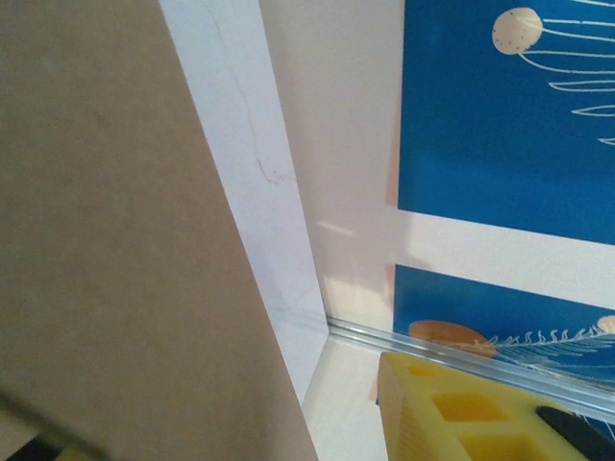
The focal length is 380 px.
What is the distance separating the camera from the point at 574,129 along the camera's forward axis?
334 millimetres

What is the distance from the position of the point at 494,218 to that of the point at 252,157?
0.291 metres

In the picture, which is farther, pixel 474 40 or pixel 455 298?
pixel 455 298

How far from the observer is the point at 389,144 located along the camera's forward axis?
1.379 ft

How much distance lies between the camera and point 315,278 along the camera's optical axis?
64.0 cm

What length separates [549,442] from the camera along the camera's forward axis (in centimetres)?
5.5

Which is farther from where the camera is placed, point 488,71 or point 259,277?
point 259,277

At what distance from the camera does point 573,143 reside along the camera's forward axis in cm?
34.4

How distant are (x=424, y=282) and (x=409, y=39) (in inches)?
15.04

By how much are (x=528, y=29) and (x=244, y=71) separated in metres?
0.232

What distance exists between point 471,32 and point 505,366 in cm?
62.5

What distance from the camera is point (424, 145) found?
404 mm

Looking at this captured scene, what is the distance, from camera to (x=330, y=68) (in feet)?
1.231

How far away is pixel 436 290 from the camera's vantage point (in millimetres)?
603

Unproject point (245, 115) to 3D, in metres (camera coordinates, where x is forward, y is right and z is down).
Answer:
(0.349, -0.058, -0.106)

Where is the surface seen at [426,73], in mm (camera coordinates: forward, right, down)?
(345, 108, -144)

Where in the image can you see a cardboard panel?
(115, 250)

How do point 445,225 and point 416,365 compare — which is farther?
point 445,225
